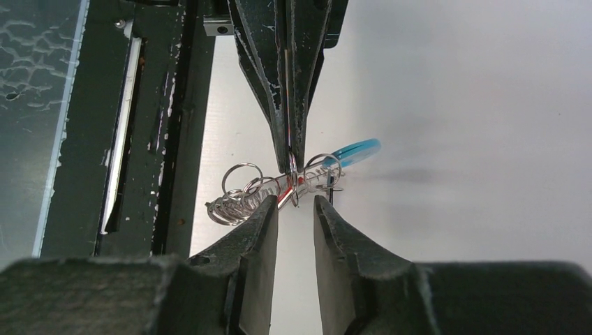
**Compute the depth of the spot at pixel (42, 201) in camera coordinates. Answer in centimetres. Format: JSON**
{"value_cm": 33.1}

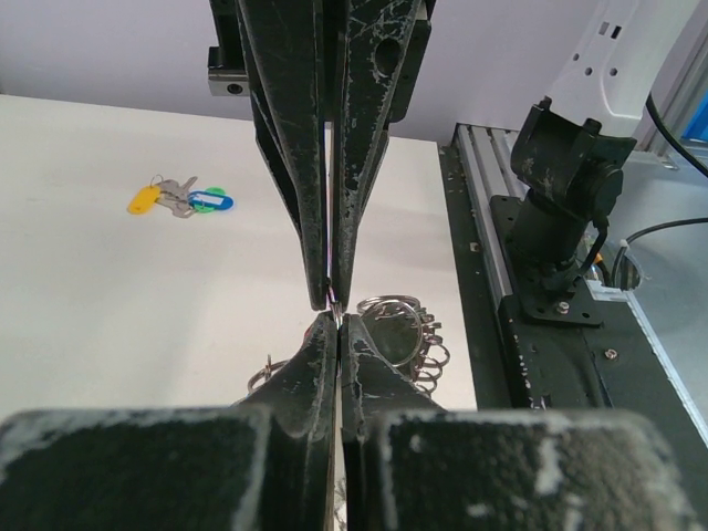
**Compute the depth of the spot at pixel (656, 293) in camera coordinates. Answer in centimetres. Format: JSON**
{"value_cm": 46.8}

